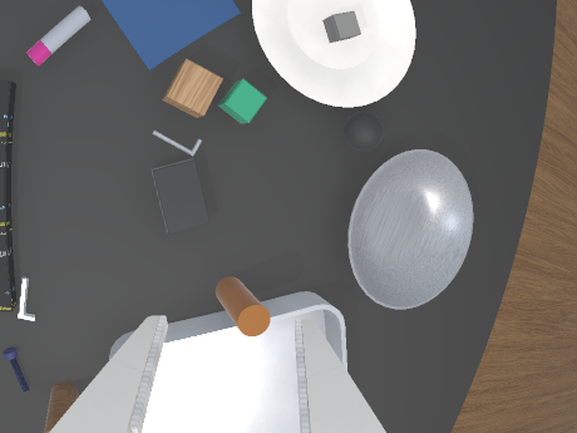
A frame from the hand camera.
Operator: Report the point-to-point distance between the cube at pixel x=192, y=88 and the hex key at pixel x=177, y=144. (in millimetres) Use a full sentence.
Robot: The 3D distance between the cube at pixel x=192, y=88 and the hex key at pixel x=177, y=144 comes to 61 millimetres.
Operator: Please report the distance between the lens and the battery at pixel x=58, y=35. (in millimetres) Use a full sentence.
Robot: The estimated depth of the battery at pixel x=58, y=35 from the camera is 318 millimetres.
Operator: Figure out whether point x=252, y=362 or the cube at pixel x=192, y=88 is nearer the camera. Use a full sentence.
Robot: Comparing how far the cube at pixel x=192, y=88 and point x=252, y=362 are from the camera, the nearer is the cube at pixel x=192, y=88.
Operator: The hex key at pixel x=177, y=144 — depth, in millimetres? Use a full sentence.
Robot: From the viewpoint of this photo, the hex key at pixel x=177, y=144 is 392 millimetres away.
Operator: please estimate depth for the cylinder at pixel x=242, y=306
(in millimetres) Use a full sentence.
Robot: The camera's distance to the cylinder at pixel x=242, y=306 comes out to 364 millimetres.
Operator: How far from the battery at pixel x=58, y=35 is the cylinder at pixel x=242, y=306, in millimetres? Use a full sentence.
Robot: The real-world distance between the cylinder at pixel x=242, y=306 and the battery at pixel x=58, y=35 is approximately 294 millimetres.
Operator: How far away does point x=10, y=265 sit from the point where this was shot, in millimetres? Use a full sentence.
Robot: The estimated depth of point x=10, y=265 from the camera is 338 millimetres.
